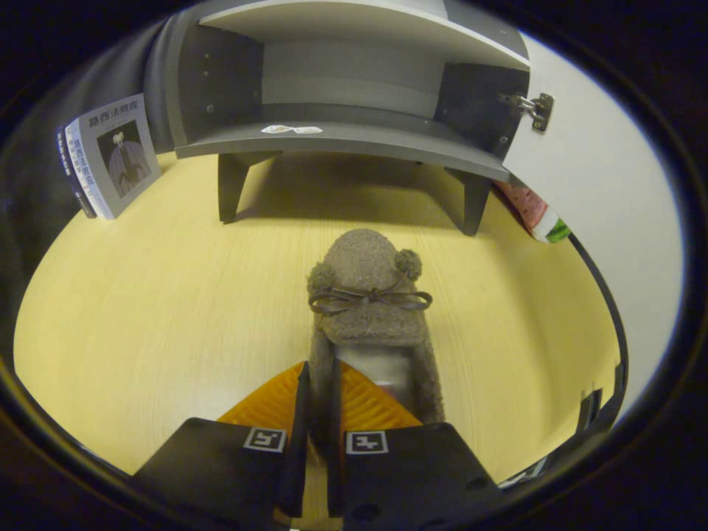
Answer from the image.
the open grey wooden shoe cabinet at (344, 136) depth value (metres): 0.182
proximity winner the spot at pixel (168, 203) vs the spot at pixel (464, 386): spot at pixel (464, 386)
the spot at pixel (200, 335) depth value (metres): 0.165
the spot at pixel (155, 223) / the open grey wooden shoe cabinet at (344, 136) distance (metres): 0.281
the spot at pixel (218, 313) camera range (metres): 0.182
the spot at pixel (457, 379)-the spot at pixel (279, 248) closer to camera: spot at pixel (457, 379)
